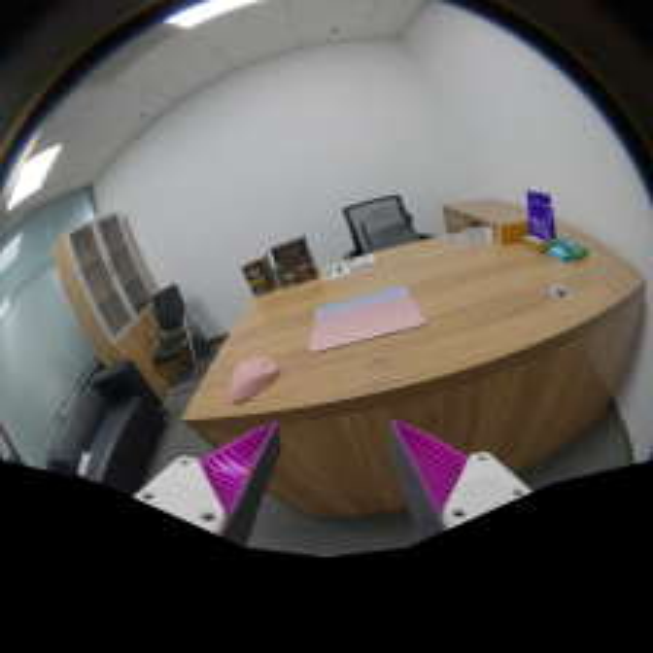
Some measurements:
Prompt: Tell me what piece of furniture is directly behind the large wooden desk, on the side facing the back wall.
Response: A black office chair is behind the desk.

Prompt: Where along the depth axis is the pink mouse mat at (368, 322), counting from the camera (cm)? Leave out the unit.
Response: 58.8

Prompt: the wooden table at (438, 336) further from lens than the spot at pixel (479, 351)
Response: yes

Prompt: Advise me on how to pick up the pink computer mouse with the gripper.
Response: Grip it gently by its sides and lift straight up.

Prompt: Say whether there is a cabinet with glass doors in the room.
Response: Yes, there is.

